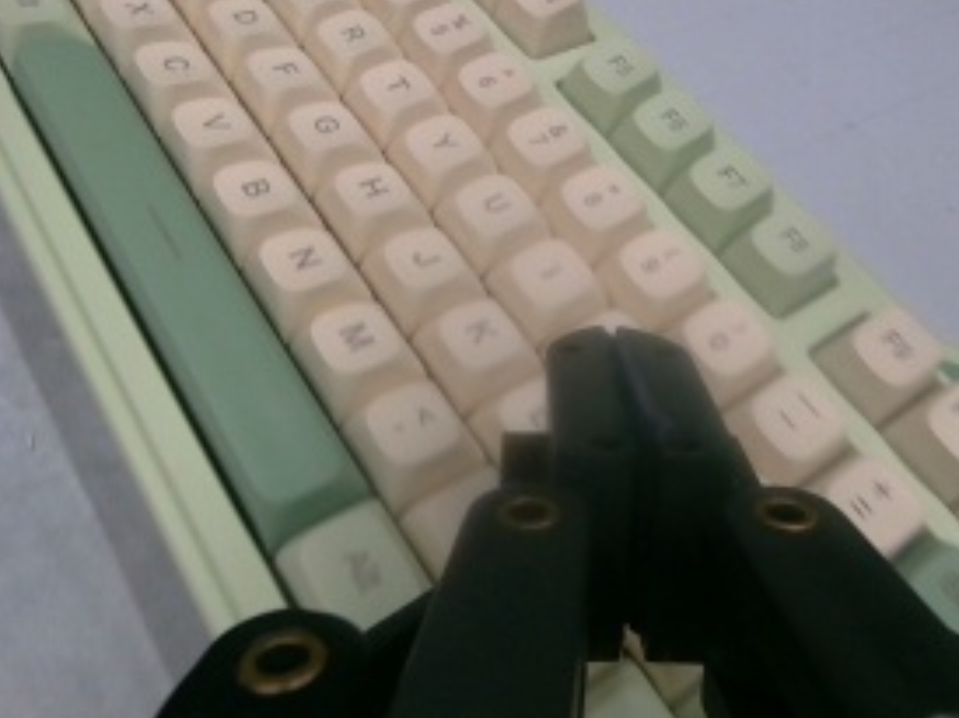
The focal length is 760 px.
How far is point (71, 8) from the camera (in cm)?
16.1
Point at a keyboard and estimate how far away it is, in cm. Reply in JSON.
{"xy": [355, 169], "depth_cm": 14.7}
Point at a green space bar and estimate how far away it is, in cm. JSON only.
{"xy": [295, 478], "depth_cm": 11.4}
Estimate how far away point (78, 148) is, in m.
0.140
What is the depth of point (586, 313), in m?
0.140
